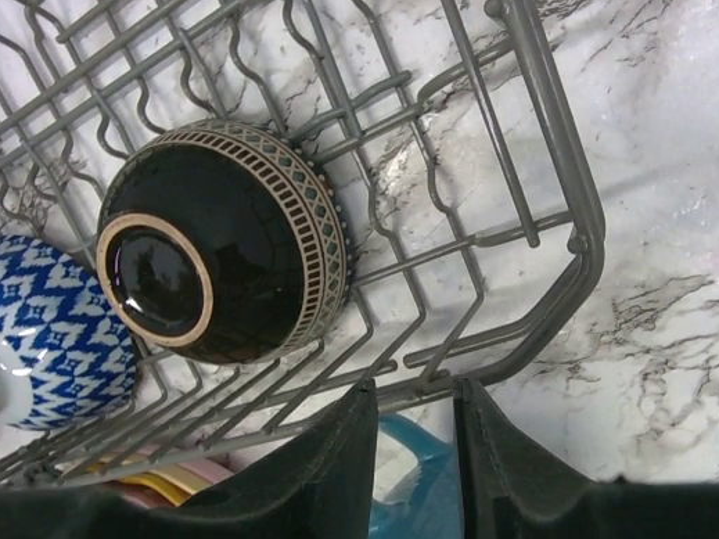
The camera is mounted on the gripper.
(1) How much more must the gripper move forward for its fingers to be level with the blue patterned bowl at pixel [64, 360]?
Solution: Estimated 8.6 cm.
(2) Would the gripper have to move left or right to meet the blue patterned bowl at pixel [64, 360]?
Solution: I'm going with left.
